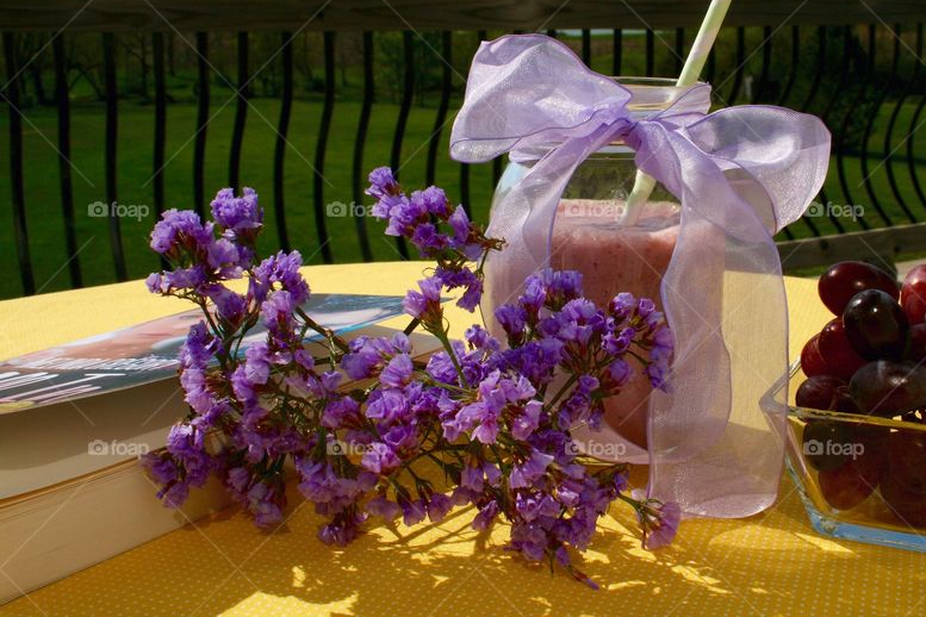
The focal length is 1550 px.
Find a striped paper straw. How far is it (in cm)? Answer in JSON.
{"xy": [701, 47], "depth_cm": 50.1}
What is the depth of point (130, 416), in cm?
45.3
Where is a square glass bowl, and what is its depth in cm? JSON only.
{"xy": [915, 456], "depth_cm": 42.9}
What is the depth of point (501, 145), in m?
0.509
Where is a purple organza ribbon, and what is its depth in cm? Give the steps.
Position in the image: (704, 263)
Edges: (540, 35), (776, 492)
Size in pixels = √((776 - 540)² + (492 - 35)²) = 514 px
Real size ≈ 16.2 cm
Distance = focal length · real size / size in pixels = 1550 · 16.2 / 514 = 48.9 cm
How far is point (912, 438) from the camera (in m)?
0.427
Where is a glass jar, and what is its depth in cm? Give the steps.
Position in the image: (614, 242)
Edges: (617, 78), (628, 442)
Size in pixels = √((628 - 617)² + (442 - 78)²) = 364 px
Real size ≈ 11.9 cm
Distance = focal length · real size / size in pixels = 1550 · 11.9 / 364 = 50.7 cm
